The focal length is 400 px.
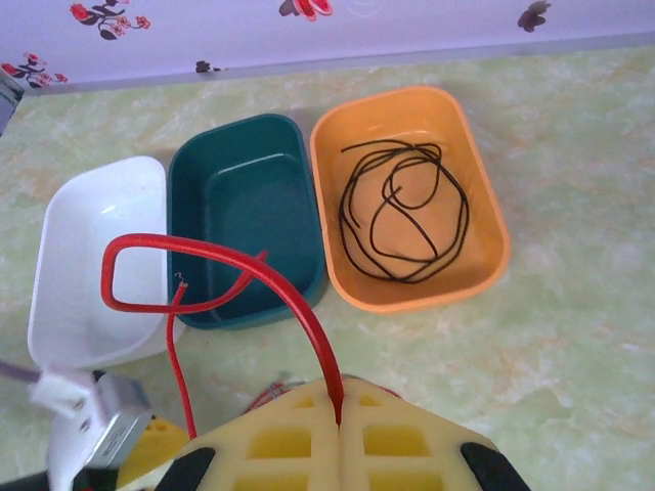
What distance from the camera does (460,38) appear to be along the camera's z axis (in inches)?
21.19

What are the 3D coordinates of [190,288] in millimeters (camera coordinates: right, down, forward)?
(-151, 46, 432)

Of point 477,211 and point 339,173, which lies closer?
point 477,211

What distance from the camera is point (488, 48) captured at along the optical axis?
0.531m

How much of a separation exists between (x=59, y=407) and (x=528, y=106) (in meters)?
0.534

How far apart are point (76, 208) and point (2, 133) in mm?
322

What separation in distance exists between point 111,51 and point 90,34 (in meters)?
0.034

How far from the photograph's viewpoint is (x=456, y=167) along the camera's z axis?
442mm

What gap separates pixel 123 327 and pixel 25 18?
515 mm

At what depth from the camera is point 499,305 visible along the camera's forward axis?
1.279 ft

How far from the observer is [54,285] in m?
0.458

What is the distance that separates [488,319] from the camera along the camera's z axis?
0.387 meters

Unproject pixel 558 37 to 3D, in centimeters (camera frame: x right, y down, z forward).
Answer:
(29.9, -27.4, 51.7)

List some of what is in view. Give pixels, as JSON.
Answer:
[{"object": "thin red cable", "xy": [310, 329]}]

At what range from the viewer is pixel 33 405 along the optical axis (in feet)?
1.491

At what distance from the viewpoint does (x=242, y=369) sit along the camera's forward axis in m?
0.420

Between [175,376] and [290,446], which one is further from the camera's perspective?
[175,376]
